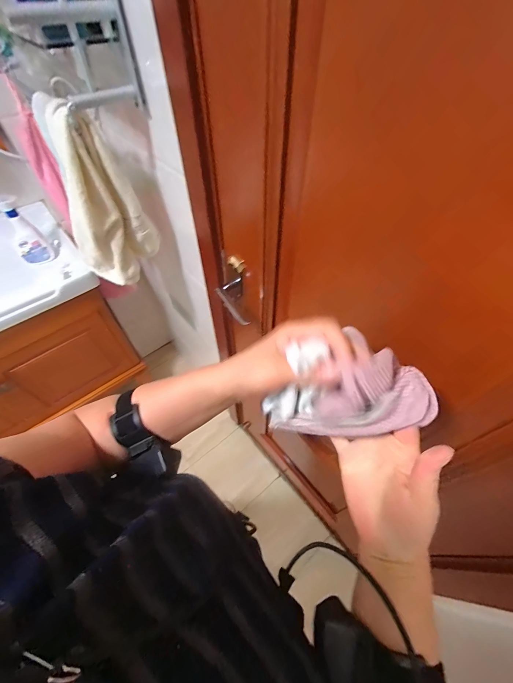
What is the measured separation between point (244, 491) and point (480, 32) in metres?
1.452

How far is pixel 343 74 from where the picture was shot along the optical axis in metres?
0.289

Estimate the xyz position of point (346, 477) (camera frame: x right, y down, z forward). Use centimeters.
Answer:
(9.4, 14.2, 30.2)

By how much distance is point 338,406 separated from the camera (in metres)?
0.270

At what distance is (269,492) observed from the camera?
4.272ft

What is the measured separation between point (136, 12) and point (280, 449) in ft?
4.719

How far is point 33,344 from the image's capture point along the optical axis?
0.955 m

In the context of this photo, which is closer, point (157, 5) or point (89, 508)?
point (89, 508)

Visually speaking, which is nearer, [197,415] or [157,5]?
[197,415]

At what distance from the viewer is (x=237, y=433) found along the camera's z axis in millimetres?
1480

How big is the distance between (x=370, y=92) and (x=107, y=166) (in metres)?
0.513

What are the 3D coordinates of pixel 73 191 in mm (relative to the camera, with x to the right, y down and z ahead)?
(-367, -302, 580)

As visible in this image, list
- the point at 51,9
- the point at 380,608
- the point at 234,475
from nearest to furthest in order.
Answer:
the point at 380,608
the point at 51,9
the point at 234,475

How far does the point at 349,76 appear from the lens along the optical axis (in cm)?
29.2

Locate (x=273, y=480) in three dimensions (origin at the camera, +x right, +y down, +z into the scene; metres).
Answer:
(0.077, 0.641, 1.335)

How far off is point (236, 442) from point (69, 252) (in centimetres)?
108.3

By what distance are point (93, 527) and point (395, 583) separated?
0.252 m

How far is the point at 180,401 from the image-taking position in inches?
12.37

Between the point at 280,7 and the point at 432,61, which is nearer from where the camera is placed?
the point at 280,7

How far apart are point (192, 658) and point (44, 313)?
1.011 metres

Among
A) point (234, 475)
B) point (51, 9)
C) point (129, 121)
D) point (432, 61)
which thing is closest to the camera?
point (432, 61)

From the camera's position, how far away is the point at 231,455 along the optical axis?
4.680ft

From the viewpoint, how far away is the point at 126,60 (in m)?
0.529
